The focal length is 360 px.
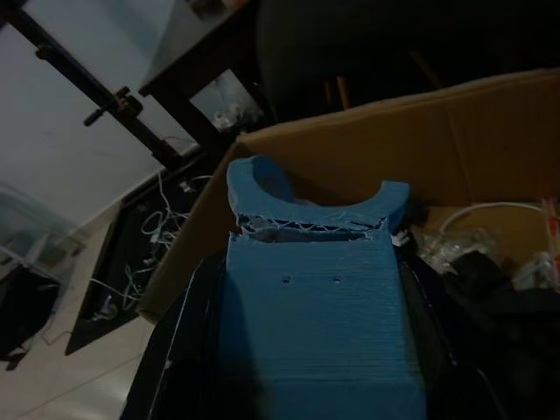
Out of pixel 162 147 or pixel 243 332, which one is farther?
pixel 162 147

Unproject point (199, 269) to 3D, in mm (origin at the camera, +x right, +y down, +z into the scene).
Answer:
(-20, 16, 88)

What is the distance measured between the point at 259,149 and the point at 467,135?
235 mm

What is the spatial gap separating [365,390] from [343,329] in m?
0.013

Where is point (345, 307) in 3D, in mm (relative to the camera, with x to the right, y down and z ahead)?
(15, 23, 80)

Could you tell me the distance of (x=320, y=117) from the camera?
0.377 m

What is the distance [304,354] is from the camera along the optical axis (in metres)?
0.074

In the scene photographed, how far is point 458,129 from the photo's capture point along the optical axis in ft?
1.010

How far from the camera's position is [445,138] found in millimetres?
322

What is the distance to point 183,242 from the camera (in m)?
0.418

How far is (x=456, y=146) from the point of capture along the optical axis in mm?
324

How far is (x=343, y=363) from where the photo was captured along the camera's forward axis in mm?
73

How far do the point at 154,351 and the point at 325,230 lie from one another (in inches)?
1.95

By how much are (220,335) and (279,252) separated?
25 millimetres

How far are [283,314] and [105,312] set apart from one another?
1446mm

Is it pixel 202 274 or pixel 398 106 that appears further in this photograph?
pixel 398 106

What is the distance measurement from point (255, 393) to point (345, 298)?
28 millimetres

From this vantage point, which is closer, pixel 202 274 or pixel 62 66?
pixel 202 274

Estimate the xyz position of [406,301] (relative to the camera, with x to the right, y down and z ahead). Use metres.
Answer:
(0.029, 0.022, 0.080)

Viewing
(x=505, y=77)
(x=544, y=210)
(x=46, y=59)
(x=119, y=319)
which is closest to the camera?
(x=505, y=77)

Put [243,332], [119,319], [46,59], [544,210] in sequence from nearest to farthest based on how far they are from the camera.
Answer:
[243,332] < [544,210] < [46,59] < [119,319]

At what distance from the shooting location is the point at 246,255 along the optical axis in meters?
0.090

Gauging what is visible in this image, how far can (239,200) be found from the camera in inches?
3.92
